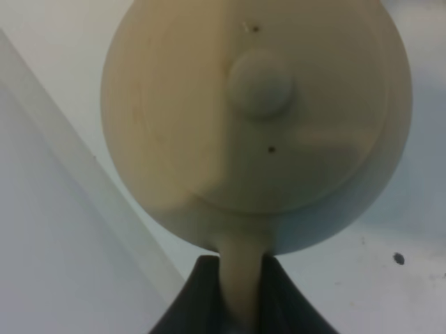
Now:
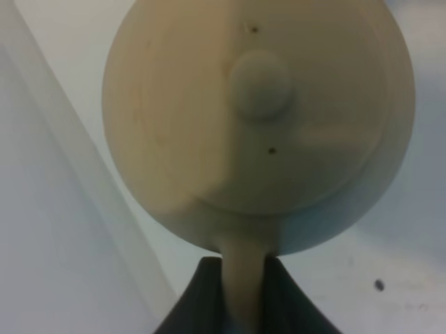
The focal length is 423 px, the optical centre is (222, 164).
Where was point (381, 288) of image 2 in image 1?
[401, 262]
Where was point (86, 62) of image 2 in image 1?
[79, 73]
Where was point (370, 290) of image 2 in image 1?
[390, 265]
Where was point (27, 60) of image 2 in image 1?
[24, 80]
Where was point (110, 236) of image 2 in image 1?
[127, 244]
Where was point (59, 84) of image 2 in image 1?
[57, 99]
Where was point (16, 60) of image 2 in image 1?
[13, 81]
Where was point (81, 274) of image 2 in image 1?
[102, 285]
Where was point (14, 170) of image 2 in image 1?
[24, 189]
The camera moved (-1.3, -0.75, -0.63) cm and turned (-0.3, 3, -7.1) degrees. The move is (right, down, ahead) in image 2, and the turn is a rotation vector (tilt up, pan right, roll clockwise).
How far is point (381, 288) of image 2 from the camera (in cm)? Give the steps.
In image 1: (401, 262)
Lens distortion: small
With the camera's turn undone = (401, 262) rotated by (0.3, -3, 7.1) degrees = (362, 277)
Parallax in x = 362 − 381 = -19 px
Pixels from centre = 362 − 222 = 140 px
Depth = (focal length × move right − pixels from centre × move ahead) / parallax = (423 × (-1.3) − 140 × (-0.63)) / (-19) = (-549.9 − (-88.2)) / (-19) = -461.7 / (-19) = 24.3 cm
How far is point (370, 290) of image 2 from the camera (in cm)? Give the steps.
In image 1: (390, 265)
Lens distortion: small
With the camera's turn undone = (390, 265) rotated by (0.3, -3, 7.1) degrees = (351, 279)
Parallax in x = 351 − 370 = -19 px
Pixels from centre = 351 − 222 = 129 px
Depth = (focal length × move right − pixels from centre × move ahead) / parallax = (423 × (-1.3) − 129 × (-0.63)) / (-19) = (-549.9 − (-81.27)) / (-19) = -468.63 / (-19) = 24.7 cm
